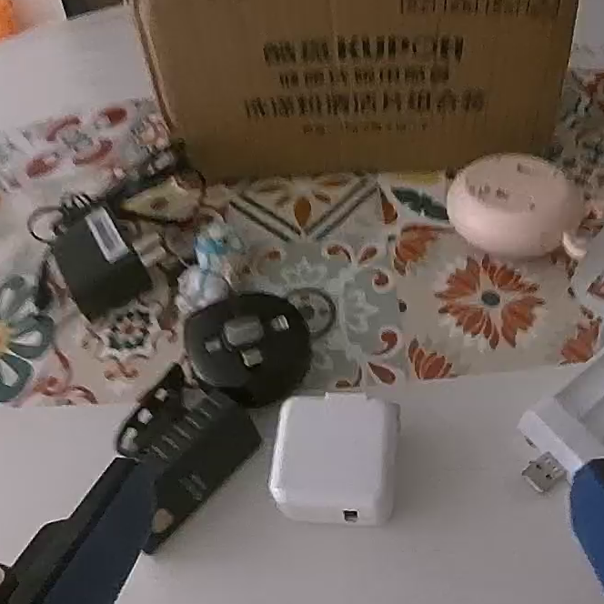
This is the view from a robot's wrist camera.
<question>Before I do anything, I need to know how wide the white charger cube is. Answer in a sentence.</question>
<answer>A gripper closing on the white charger cube needs an opening of about 4.3 centimeters.</answer>
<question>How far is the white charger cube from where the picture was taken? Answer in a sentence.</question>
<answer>From the look of it, the white charger cube is 19.6 centimeters from the camera.</answer>
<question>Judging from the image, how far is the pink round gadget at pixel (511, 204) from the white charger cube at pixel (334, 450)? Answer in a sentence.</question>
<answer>Between the pink round gadget at pixel (511, 204) and the white charger cube at pixel (334, 450), the distance is 15.0 centimeters.</answer>
